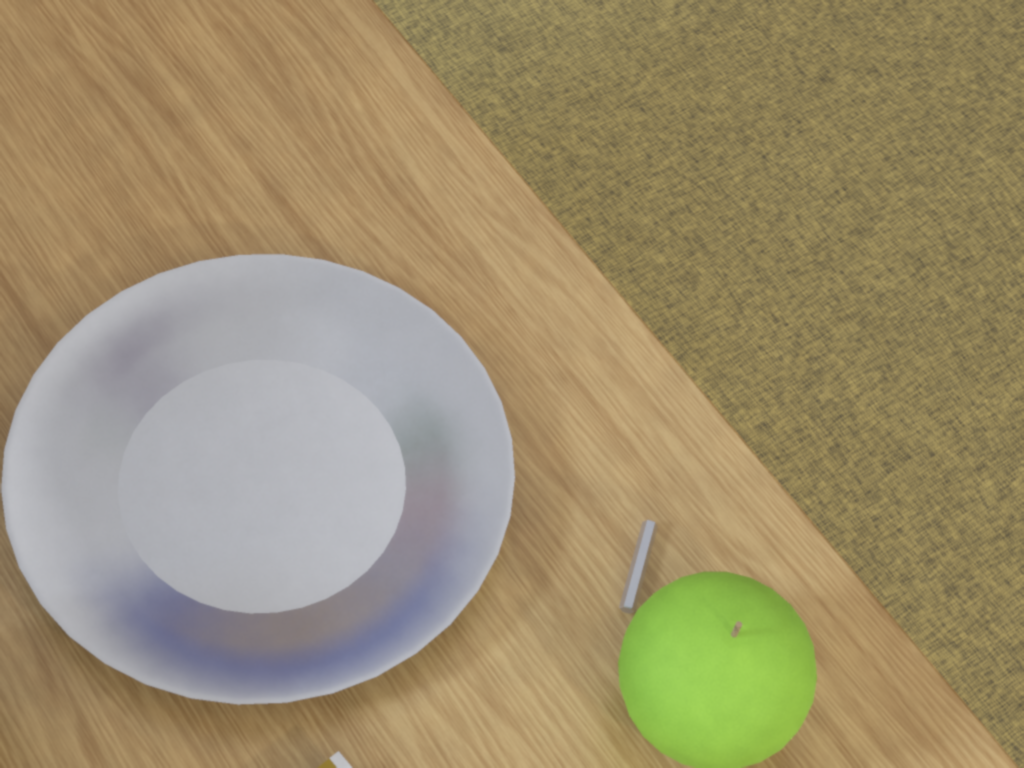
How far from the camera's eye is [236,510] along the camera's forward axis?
79.5 cm

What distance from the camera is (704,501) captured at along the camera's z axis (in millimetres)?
821

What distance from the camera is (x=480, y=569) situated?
0.772 metres

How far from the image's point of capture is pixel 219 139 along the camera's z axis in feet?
2.956

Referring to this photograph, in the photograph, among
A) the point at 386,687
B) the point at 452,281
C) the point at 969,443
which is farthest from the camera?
the point at 969,443

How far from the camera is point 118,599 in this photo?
76.1 cm

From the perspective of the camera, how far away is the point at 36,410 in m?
0.795

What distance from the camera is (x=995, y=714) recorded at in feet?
4.779

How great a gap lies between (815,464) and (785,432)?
3.8 centimetres

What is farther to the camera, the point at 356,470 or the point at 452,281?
the point at 452,281

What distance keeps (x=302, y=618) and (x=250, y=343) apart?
137 millimetres

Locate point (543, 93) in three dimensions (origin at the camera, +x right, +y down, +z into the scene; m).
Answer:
(0.030, -0.275, 1.741)

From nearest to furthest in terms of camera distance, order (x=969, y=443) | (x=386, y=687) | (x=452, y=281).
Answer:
(x=386, y=687)
(x=452, y=281)
(x=969, y=443)

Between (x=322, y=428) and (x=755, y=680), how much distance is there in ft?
0.759

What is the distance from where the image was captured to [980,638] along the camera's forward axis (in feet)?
4.887

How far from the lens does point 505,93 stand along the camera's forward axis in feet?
5.698

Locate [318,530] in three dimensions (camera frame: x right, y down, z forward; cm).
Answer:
(-8.4, 6.3, 79.3)

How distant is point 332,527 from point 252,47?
0.904 feet

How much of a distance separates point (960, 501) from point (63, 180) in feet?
3.012

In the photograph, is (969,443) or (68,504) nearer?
(68,504)

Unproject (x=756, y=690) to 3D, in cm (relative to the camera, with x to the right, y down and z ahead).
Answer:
(9.4, 11.7, 70.4)

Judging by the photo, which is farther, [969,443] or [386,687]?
[969,443]

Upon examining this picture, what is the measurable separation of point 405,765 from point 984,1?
133.2 centimetres
